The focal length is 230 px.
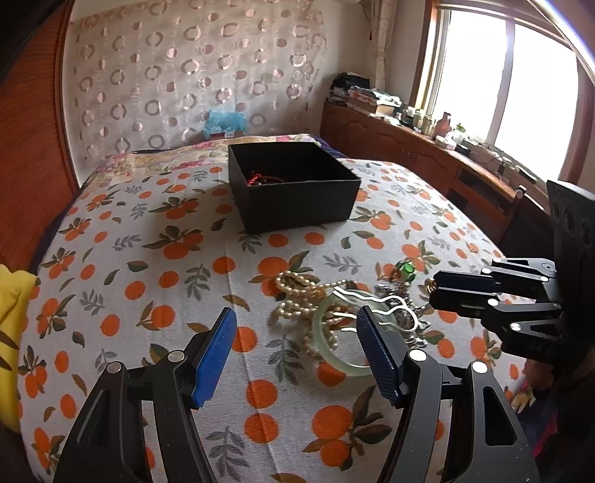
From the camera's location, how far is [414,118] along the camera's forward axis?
143.9 cm

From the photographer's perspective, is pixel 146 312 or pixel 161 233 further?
pixel 161 233

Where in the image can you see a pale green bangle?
(324, 346)

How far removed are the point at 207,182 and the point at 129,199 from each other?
12.1 cm

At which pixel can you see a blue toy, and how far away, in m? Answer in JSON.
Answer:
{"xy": [223, 121], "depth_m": 1.674}

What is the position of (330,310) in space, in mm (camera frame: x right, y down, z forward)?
(26, 45, 172)

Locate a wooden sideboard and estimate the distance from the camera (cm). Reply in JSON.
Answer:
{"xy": [428, 149], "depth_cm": 115.8}

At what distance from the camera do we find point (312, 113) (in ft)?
6.417

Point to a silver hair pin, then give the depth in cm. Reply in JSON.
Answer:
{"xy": [389, 313], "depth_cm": 17.6}

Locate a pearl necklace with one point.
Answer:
(298, 294)

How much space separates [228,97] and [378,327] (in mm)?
2142

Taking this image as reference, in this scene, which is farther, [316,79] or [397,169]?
[316,79]

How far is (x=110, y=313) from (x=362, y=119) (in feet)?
6.459

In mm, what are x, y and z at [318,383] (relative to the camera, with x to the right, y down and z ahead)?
(14, 88, 136)

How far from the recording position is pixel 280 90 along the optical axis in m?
1.690

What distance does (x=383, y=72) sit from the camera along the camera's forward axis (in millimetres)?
1511

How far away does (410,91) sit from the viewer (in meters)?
1.439

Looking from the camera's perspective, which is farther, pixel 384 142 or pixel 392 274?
pixel 384 142

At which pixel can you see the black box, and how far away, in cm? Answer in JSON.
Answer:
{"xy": [294, 186], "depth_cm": 20.9}

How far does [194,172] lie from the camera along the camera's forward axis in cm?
32.1

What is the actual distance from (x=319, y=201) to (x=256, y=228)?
7.2 centimetres

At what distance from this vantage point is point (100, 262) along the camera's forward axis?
0.174m
